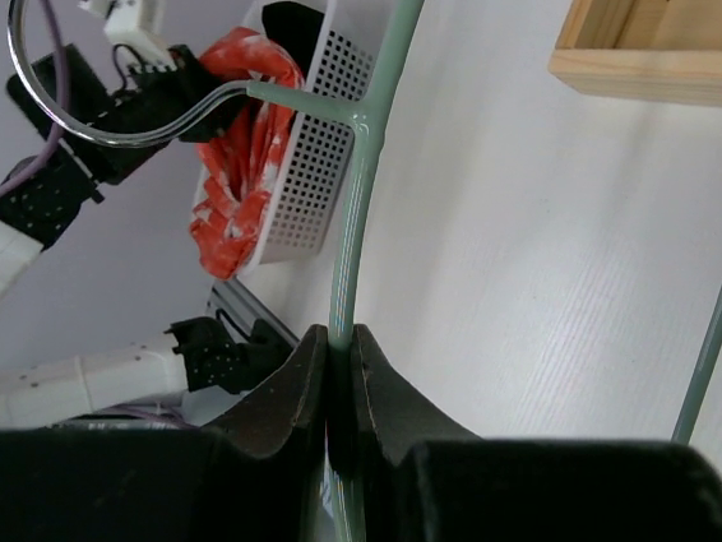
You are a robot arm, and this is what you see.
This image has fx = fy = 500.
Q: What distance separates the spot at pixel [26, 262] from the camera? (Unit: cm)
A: Somewhere near 44.7 centimeters.
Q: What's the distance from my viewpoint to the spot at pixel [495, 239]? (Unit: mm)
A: 437 millimeters, roughly.
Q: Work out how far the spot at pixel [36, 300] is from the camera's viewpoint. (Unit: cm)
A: Its depth is about 76.9 centimeters.
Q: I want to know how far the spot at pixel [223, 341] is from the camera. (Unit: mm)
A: The spot at pixel [223, 341] sits about 599 millimeters away.
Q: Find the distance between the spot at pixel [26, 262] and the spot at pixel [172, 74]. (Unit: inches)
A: I get 8.8 inches.
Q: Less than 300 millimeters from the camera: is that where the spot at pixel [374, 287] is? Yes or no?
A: No
